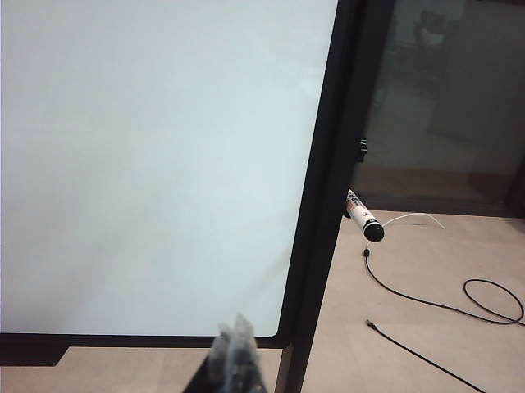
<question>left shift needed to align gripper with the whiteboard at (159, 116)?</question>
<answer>Yes</answer>
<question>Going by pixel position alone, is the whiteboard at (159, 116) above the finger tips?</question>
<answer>Yes</answer>
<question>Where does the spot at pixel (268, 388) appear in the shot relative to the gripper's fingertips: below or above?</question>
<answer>Below</answer>
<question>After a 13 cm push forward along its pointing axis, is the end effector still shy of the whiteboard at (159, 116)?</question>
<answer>Yes</answer>
